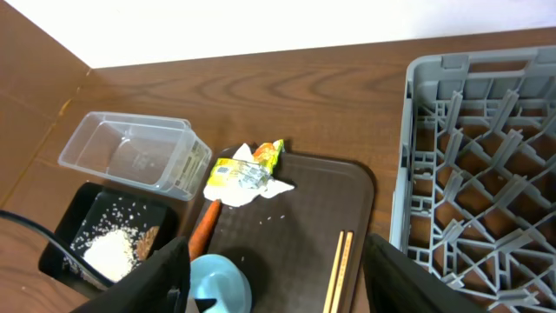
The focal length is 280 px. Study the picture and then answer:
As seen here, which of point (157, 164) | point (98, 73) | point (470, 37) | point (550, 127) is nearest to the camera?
point (550, 127)

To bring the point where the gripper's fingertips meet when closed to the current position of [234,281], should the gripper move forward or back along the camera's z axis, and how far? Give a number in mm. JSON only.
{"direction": "forward", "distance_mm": 298}

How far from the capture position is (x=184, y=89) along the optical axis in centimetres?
69.7

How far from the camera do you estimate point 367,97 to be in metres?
0.492

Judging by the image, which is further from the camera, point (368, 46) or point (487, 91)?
point (368, 46)

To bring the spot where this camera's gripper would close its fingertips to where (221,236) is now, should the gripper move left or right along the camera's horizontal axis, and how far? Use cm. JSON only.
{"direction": "left", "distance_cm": 8.9}

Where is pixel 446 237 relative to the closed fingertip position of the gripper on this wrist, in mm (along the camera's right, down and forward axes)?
(206, 65, 241)

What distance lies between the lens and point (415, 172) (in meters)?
0.394

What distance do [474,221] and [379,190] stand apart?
119mm

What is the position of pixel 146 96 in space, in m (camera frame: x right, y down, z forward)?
(-0.343, -0.157, 0.747)

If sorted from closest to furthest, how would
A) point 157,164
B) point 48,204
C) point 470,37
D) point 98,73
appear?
point 470,37 → point 157,164 → point 48,204 → point 98,73

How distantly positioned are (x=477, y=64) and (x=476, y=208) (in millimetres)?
190

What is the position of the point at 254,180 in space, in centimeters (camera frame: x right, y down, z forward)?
(-3.4, 4.2, 46.4)

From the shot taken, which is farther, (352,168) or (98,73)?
(98,73)

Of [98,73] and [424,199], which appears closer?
[424,199]

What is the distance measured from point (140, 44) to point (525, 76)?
0.815m

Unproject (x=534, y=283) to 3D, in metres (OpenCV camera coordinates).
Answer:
(0.271, 0.135, 0.293)

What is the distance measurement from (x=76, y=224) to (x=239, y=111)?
430 millimetres

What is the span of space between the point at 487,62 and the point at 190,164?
0.477 m

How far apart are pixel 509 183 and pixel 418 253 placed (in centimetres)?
13.0

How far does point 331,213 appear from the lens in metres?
0.421

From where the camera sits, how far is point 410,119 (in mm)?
342

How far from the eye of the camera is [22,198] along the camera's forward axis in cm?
75.0

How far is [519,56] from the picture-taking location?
1.072 feet

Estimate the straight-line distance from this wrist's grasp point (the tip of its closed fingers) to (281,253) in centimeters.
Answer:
34.5

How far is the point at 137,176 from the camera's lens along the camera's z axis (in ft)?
2.013

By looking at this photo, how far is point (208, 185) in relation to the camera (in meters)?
0.505
